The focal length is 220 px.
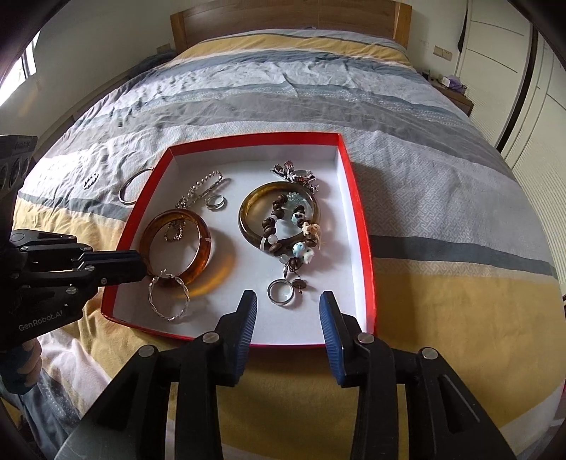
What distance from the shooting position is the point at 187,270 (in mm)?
166

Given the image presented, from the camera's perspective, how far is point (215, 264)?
0.592 ft

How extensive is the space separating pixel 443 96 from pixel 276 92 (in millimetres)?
604

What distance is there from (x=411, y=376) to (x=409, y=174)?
23.3cm

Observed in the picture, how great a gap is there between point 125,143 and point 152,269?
0.336m

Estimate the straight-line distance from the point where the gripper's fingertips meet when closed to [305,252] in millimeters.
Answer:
51

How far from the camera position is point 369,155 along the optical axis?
0.246 metres

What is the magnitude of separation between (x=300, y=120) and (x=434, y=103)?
0.457 metres

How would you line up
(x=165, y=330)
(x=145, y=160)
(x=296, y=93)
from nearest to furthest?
(x=165, y=330) → (x=145, y=160) → (x=296, y=93)

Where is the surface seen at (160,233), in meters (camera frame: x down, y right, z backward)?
(-0.008, -0.130, -0.195)

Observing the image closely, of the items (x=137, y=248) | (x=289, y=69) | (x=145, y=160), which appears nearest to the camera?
(x=137, y=248)

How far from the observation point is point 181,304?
0.160 m

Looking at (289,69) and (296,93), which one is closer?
(296,93)

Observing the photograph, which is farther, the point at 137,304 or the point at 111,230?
the point at 111,230

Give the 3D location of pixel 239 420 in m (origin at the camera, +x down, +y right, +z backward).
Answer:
(0.124, -0.034, -0.110)

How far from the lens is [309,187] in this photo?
0.212m

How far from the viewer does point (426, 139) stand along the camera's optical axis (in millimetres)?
279

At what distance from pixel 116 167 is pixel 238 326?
0.376 m

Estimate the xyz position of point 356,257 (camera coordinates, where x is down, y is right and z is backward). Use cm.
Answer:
(1.4, 5.5, -17.0)

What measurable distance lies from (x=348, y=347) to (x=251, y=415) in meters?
0.100

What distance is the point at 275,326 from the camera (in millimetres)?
153

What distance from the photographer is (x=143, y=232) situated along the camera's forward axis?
7.14 inches

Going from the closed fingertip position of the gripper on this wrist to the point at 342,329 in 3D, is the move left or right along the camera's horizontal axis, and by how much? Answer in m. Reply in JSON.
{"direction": "right", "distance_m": 0.022}

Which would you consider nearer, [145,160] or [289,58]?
[145,160]

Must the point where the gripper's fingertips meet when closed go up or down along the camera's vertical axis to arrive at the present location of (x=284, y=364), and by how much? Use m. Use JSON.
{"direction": "down", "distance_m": 0.047}

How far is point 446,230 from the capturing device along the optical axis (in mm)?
181

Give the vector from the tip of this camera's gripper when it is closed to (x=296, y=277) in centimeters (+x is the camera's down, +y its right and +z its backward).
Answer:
(-0.8, 0.6, -4.2)
